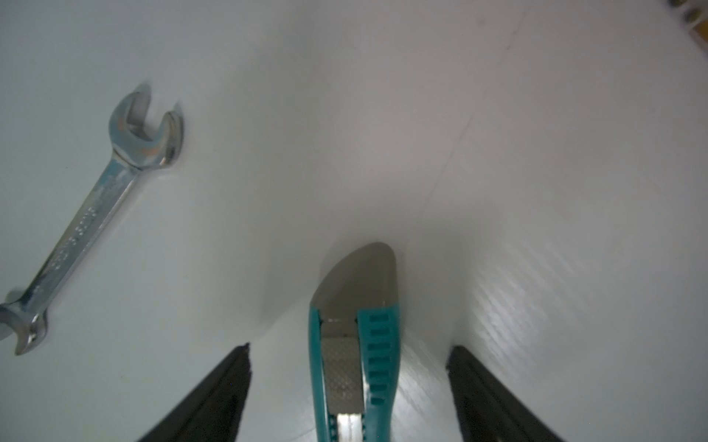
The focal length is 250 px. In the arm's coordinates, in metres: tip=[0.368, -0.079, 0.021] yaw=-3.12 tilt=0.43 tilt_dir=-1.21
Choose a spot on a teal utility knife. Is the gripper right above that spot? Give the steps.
Teal utility knife: at (379, 344)
Going straight down, the gripper lands at: (350, 359)
Offset right in the image ≈ 0.011 m
Offset up in the image ≈ 0.009 m
Image right, in the arm's axes = (cos(yaw), sin(yaw)) = (cos(-3.12), sin(-3.12)) = (-1.000, -0.022)
Image up, in the arm's axes = (-sin(yaw), cos(yaw)) = (0.022, -1.000)
Move = offset right · image right + offset up · image up = 0.011 · (-1.000, -0.022) + 0.009 · (0.022, -1.000) = (-0.011, -0.009) m
New position = tip + move = (0.368, -0.079) + (-0.011, -0.009) = (0.357, -0.088) m
Length of the move = √((-0.011)² + (-0.009)²) = 0.014 m
Lined up (within 0.02 m)? 0.014 < 0.02, so yes
